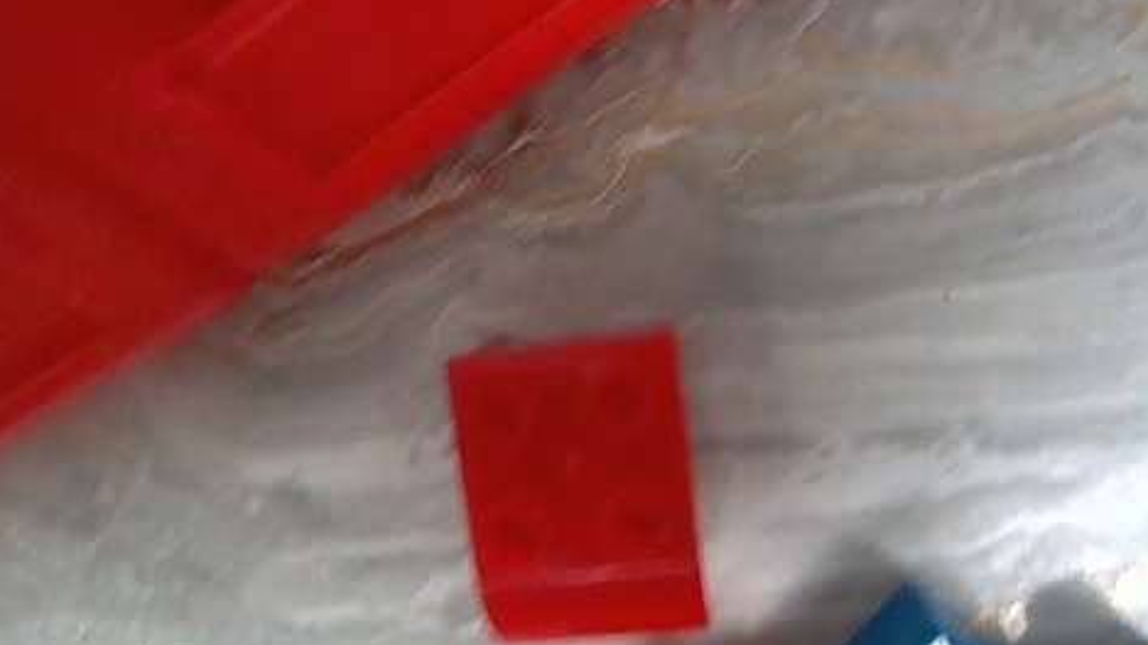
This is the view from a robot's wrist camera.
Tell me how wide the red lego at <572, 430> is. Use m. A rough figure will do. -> My estimate is 0.03 m.
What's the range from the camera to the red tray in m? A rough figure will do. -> Looks like 0.12 m.
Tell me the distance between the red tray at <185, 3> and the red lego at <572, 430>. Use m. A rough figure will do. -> My estimate is 0.07 m.
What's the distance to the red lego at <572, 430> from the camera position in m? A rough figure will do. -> Maybe 0.13 m.
